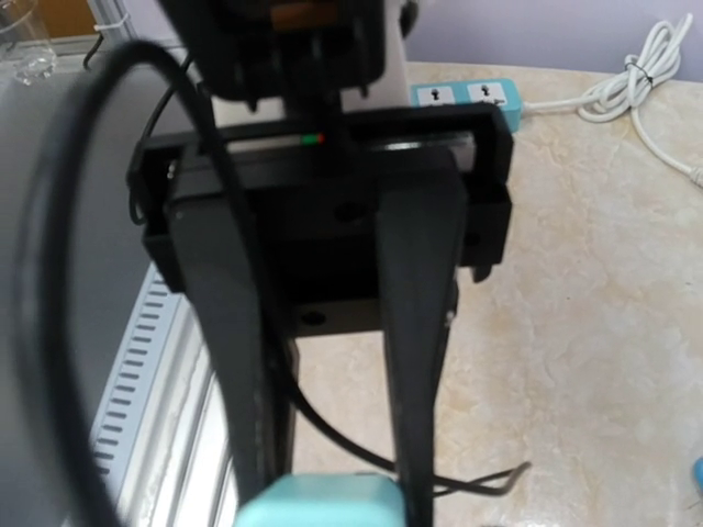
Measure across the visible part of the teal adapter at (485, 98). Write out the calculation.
Physical size: about 9.5 cm
Endpoints: (429, 83), (522, 109)
Size in pixels = sqrt((522 - 429)^2 + (109 - 83)^2) = 97 px
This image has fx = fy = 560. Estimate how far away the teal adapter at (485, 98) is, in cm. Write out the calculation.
Depth = focal length * physical size / size in pixels = 560 * 9.5 / 97 = 54.8 cm
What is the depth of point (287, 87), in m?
0.101
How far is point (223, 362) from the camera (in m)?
0.112
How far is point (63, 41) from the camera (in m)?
0.704
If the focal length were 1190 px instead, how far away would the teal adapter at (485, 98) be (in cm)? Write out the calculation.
Depth = focal length * physical size / size in pixels = 1190 * 9.5 / 97 = 116.5 cm
